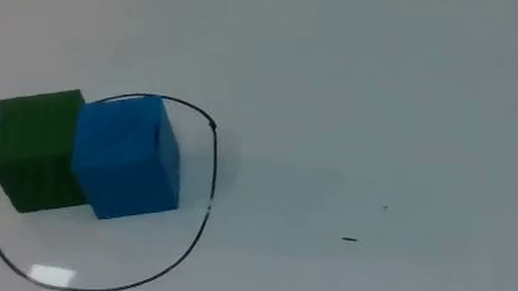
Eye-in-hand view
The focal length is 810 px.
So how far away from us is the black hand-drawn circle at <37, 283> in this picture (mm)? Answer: It's about 457 mm away.
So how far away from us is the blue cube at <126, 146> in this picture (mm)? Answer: It's about 446 mm away.
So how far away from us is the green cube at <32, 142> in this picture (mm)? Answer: It's about 455 mm away.
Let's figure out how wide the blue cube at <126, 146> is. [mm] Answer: Best guess: 64 mm.
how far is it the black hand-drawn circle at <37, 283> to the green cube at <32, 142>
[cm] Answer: I'd say 7.9 cm.
